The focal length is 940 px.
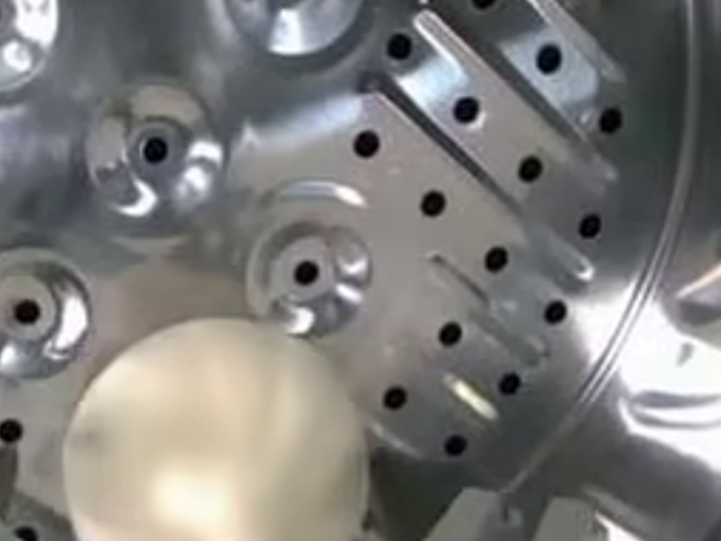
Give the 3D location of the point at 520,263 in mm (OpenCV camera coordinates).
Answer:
(40, -2, 261)

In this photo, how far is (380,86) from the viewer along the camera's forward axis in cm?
23.5

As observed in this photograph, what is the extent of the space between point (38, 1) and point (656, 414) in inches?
7.11

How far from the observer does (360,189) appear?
24.1cm

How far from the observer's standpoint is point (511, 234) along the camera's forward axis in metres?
0.258

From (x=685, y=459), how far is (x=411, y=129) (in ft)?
0.325

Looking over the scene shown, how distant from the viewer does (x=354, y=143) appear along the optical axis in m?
0.237

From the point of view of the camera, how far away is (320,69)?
9.00 inches

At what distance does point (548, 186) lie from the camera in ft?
0.846

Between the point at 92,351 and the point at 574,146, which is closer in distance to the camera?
the point at 92,351

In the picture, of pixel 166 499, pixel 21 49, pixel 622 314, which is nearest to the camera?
pixel 21 49

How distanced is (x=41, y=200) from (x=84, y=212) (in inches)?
0.42

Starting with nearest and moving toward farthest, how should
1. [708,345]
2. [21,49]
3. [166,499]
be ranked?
[21,49], [166,499], [708,345]

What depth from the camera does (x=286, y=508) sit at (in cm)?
23.5

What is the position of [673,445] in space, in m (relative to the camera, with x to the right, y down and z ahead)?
(0.071, 0.041, 0.241)

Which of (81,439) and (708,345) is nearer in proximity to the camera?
(81,439)

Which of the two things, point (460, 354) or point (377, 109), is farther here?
point (460, 354)

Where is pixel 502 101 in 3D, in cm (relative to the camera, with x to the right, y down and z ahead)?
(3.4, -4.3, 24.7)

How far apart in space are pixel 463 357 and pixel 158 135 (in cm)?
10.3

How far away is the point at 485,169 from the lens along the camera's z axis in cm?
25.0

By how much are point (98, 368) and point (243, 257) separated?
47 mm

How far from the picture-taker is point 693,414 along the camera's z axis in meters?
0.242
